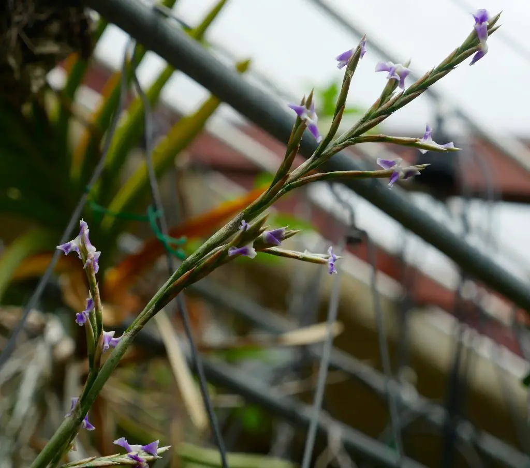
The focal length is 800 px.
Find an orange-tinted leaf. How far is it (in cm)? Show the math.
Location: (156, 248)
Edge pixels: (104, 293), (263, 186)
Apparent size = √((263 − 104)² + (293 − 186)²) = 192 px
Physical size ≈ 17.1 cm
Distance = focal length × physical size / apparent size = 800 × 17.1 / 192 = 71.3 cm
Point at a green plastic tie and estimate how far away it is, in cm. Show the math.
Location: (152, 224)
Edge pixels: (91, 200), (186, 256)
Apparent size = √((186 − 91)² + (256 − 200)²) = 110 px
Physical size ≈ 6.5 cm
Distance = focal length × physical size / apparent size = 800 × 6.5 / 110 = 47.3 cm
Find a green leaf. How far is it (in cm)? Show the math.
Location: (161, 159)
Edge pixels: (101, 227), (247, 60)
Apparent size = √((247 − 101)² + (227 − 60)²) = 222 px
Physical size ≈ 19.4 cm
Distance = focal length × physical size / apparent size = 800 × 19.4 / 222 = 69.9 cm
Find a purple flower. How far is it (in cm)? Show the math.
Location: (481, 33)
Edge pixels: (479, 60), (483, 8)
Apparent size = √((483 − 479)² + (60 − 8)²) = 52 px
Physical size ≈ 2.0 cm
Distance = focal length × physical size / apparent size = 800 × 2.0 / 52 = 30.8 cm
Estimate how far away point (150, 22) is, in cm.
43.3
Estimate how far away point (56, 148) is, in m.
0.69
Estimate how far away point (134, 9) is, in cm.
43.1
